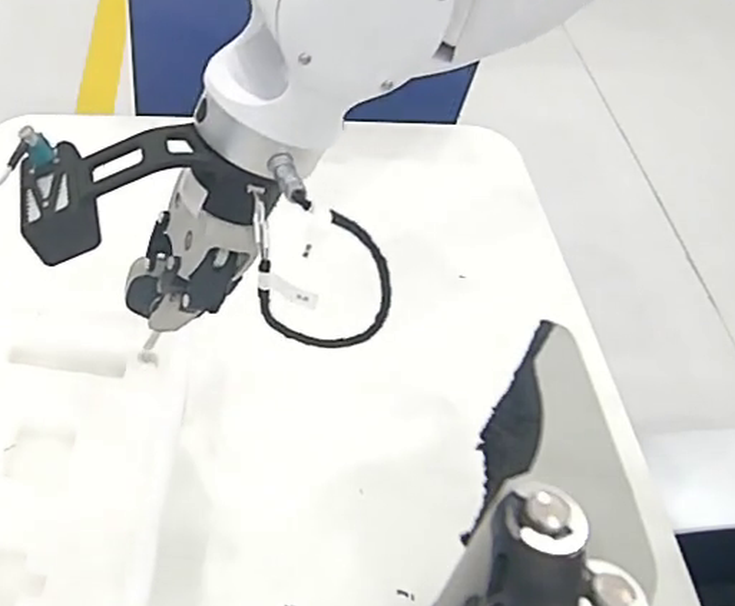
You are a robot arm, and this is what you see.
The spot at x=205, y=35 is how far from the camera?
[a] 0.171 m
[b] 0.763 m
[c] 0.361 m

[b] 0.763 m

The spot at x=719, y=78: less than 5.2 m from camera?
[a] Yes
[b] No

[a] Yes

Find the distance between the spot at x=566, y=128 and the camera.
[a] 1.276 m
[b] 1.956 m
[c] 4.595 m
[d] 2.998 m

[b] 1.956 m

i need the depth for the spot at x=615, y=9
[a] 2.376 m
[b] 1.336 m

[a] 2.376 m

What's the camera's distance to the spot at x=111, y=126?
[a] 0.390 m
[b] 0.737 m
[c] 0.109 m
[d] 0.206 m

[b] 0.737 m

